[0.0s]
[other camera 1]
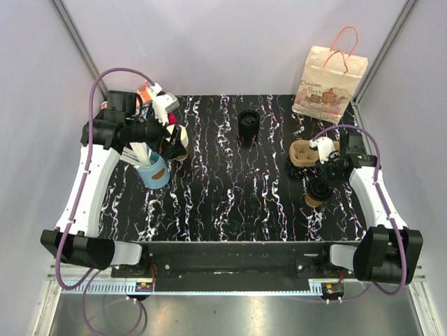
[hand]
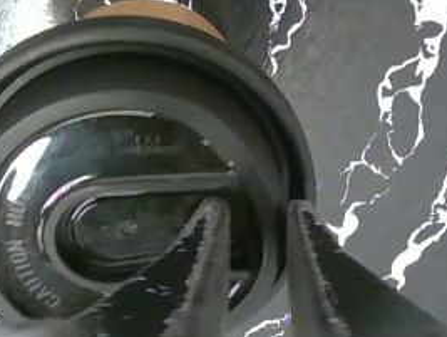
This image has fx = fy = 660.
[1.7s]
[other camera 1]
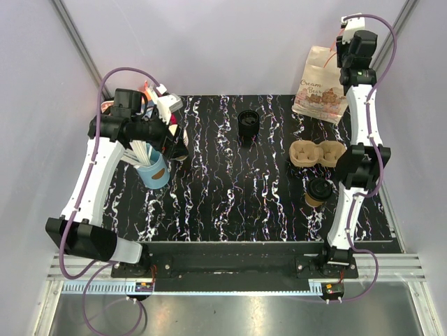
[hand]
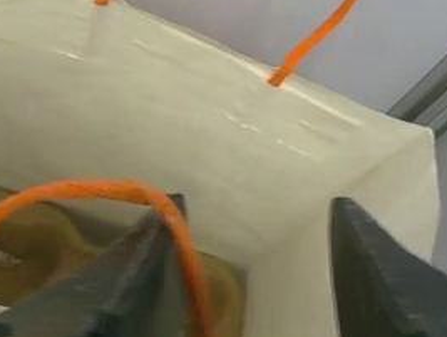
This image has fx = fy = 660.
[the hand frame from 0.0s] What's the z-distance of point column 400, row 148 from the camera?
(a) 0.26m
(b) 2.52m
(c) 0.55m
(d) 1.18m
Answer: (a) 0.26m
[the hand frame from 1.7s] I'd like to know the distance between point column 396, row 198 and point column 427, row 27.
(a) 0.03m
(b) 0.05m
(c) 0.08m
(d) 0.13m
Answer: (d) 0.13m
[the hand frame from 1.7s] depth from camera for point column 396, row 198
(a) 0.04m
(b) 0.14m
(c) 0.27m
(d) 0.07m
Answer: (c) 0.27m
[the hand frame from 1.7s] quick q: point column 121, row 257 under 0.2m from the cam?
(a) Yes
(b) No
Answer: (a) Yes
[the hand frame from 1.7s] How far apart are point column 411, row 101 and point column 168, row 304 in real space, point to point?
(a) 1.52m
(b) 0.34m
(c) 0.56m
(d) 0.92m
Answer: (b) 0.34m
